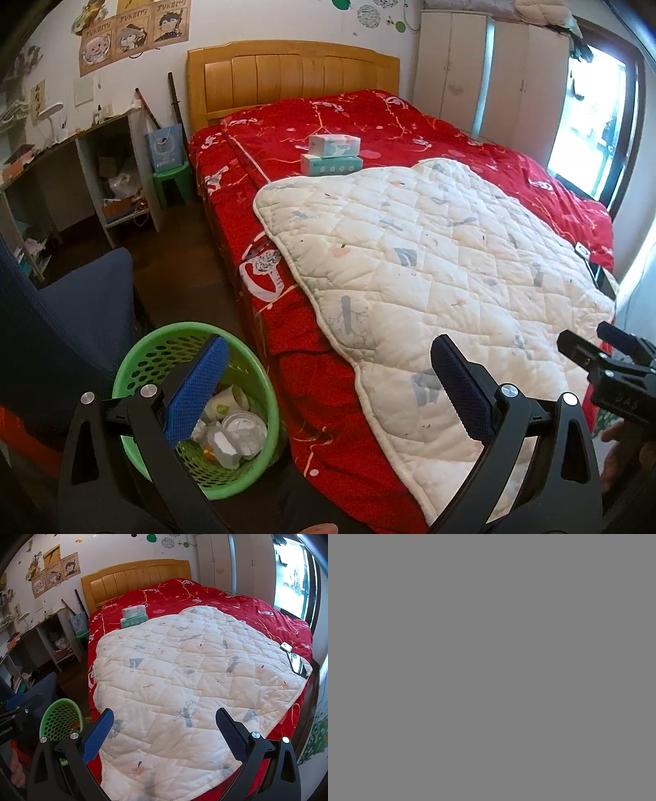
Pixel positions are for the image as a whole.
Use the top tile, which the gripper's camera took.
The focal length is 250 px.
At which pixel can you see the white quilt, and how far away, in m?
(431, 267), 0.363 m

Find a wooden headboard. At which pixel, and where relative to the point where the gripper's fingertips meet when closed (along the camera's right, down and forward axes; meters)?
[291,69], offset (-0.274, -1.422, 1.259)

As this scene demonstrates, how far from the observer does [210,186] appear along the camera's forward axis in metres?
0.785

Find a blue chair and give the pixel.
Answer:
[73, 312]

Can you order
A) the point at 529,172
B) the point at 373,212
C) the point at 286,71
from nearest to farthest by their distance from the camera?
the point at 373,212
the point at 529,172
the point at 286,71

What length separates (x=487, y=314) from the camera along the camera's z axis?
0.290 m

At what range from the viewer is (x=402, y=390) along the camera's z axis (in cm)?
23.2

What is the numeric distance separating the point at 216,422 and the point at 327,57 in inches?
85.33

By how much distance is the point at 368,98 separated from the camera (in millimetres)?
1542

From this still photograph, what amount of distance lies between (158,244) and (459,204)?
4.825ft

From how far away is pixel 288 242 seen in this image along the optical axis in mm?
419

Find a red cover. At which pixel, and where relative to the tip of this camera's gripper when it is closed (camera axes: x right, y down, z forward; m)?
(328, 123), offset (-0.010, -0.819, 1.118)

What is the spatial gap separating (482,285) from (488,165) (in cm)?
102.5

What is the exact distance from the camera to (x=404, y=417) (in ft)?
0.715

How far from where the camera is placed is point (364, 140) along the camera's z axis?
101.2 cm

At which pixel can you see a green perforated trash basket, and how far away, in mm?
(143, 360), 312 mm

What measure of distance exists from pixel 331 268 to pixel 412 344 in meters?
0.153

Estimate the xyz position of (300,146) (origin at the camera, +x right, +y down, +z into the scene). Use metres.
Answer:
(-0.103, -0.423, 0.833)

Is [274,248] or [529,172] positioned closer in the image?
[274,248]

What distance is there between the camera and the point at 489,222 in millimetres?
510

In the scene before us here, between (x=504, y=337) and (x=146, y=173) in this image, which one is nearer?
(x=504, y=337)

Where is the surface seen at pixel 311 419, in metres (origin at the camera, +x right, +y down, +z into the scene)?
(-0.024, 0.201, 0.288)
